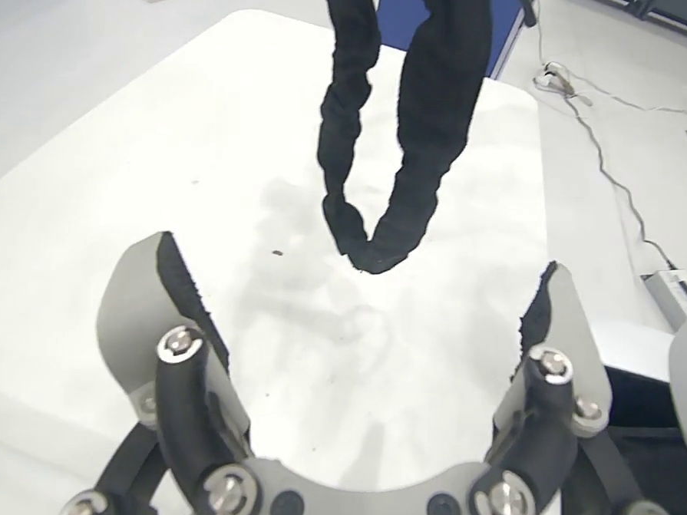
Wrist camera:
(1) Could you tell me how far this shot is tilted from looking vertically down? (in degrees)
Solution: ~37 degrees
